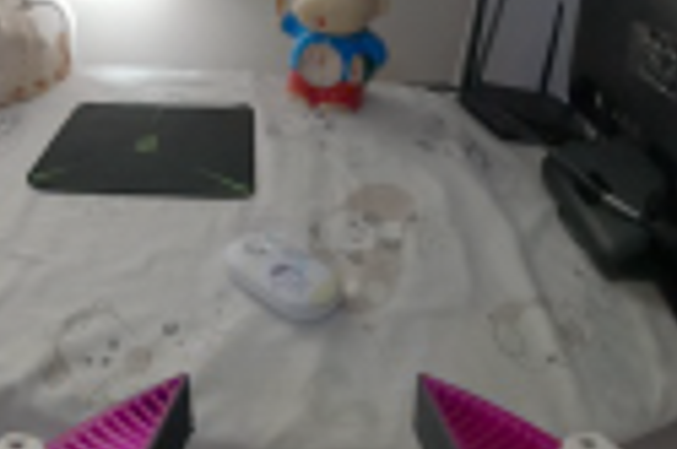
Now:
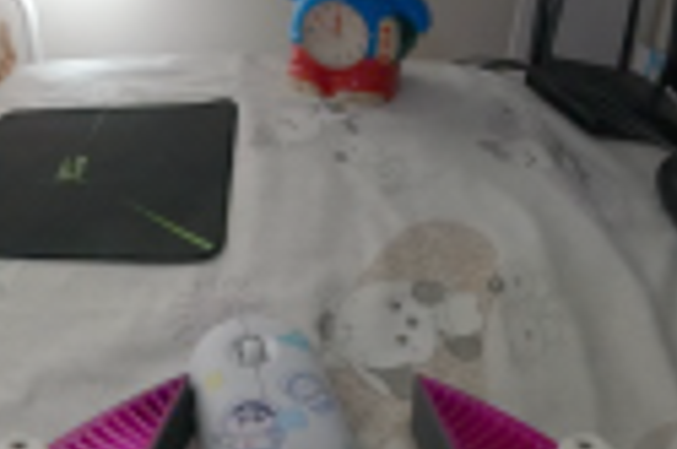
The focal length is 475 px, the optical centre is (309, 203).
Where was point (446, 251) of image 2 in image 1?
[384, 200]
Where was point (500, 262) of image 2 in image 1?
[417, 207]
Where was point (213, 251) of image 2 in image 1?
[249, 193]
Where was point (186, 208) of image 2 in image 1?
[229, 169]
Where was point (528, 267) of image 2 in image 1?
[434, 211]
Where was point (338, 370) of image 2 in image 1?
[322, 251]
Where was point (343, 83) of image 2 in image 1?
[325, 98]
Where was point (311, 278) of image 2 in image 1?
[306, 208]
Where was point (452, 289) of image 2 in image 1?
[386, 218]
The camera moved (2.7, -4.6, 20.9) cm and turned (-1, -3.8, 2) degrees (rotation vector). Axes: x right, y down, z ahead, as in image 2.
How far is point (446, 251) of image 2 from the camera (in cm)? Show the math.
Match in image 1: (384, 200)
Lens distortion: small
With the camera's turn undone = (384, 200) rotated by (1, 3.8, -2) degrees = (416, 188)
Shift in y = 188 − 251 = -63 px
Pixels from centre = 188 − 203 = -15 px
Depth = (focal length × move down − pixels from centre × move ahead) ÷ shift = (475 × (-4.6) − (-15) × 20.9) ÷ (-63) = (-2185 − (-313.5)) ÷ (-63) = -1871.5 ÷ (-63) = 29.7 cm
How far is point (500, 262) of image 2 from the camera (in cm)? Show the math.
Match in image 1: (417, 207)
Lens distortion: too large to triangulate
Estimated depth ≈ 28.2 cm
